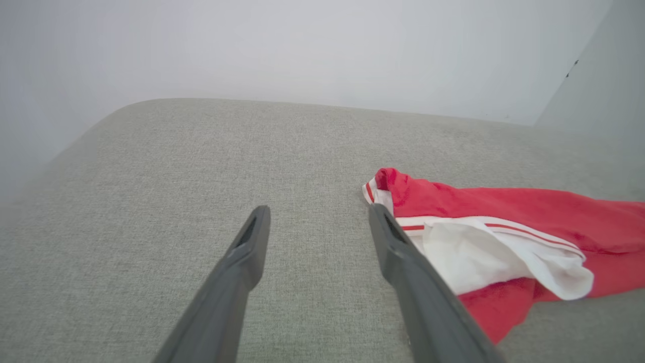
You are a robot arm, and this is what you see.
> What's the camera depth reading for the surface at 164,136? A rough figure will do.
About 0.34 metres
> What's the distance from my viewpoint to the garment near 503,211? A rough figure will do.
About 0.23 metres
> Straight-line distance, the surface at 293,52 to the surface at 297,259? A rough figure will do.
About 0.50 metres
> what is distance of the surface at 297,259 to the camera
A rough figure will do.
About 0.21 metres
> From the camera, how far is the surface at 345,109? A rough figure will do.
About 0.45 metres
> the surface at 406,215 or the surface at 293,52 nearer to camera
The surface at 406,215
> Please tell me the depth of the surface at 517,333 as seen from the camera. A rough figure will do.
About 0.18 metres
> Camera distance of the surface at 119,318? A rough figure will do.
About 0.16 metres
